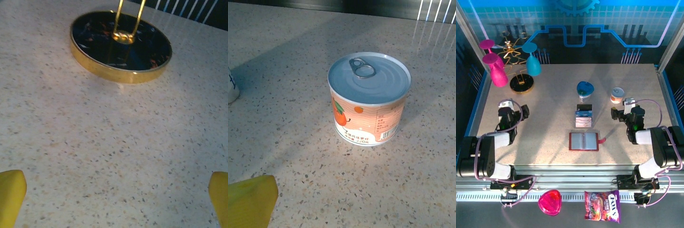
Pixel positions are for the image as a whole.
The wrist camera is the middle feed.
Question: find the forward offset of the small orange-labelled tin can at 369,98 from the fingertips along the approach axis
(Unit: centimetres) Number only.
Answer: 7.1

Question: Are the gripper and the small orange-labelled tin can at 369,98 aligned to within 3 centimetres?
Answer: yes

